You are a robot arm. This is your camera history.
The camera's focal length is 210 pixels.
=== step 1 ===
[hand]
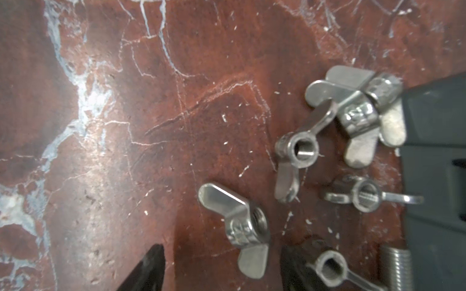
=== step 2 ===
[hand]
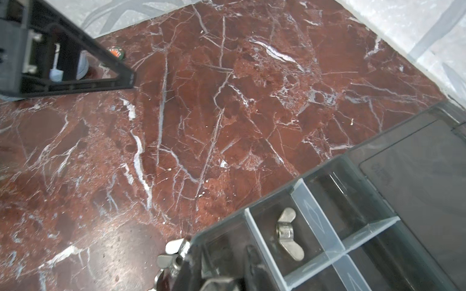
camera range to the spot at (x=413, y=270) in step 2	24 cm.
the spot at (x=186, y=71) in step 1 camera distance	11 cm.
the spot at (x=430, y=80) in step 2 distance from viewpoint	36 cm.
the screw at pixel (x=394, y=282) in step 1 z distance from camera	13 cm.
